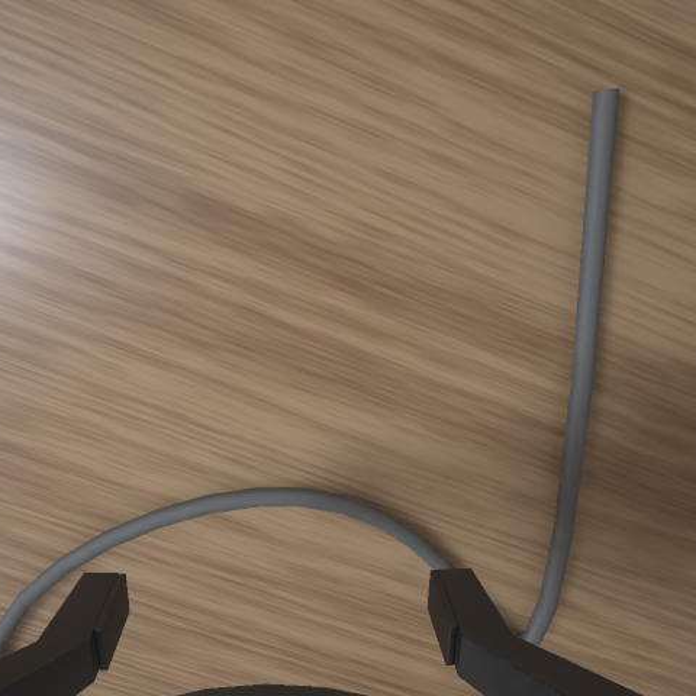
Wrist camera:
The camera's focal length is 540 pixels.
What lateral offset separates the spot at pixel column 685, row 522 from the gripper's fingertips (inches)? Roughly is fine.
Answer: Maybe 5 in to the right.
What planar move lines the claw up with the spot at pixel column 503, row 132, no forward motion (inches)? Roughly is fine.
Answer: Adjust 2 in to the right and 4 in up.
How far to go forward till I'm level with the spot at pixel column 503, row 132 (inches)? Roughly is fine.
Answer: Roughly 2 in ahead of the tips.
